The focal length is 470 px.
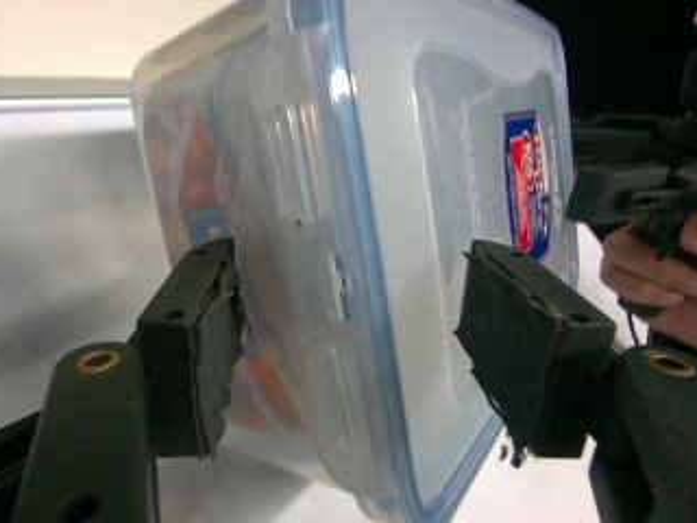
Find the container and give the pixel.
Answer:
[412,164]

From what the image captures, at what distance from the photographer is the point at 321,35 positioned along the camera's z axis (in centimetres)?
7.6

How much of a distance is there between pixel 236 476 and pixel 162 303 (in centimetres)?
8.1

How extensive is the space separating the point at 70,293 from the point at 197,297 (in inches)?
3.09

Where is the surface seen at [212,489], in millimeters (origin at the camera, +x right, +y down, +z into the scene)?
(-39, 64, 130)

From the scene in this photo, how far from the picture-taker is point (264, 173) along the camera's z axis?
3.47 inches

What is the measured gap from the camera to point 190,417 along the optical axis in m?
0.073

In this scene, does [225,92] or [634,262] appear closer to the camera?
[225,92]

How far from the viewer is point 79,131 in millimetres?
160

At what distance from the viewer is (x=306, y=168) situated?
0.268ft

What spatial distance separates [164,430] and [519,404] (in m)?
0.059

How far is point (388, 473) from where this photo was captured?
9.6 centimetres

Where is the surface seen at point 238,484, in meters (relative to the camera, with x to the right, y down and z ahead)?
(-0.032, 0.064, 0.133)

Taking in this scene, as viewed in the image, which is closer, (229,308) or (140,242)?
(229,308)

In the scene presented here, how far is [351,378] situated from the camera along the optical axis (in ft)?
0.297

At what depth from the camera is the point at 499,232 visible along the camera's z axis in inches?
6.82

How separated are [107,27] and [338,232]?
0.163 metres

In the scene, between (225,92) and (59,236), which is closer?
(225,92)
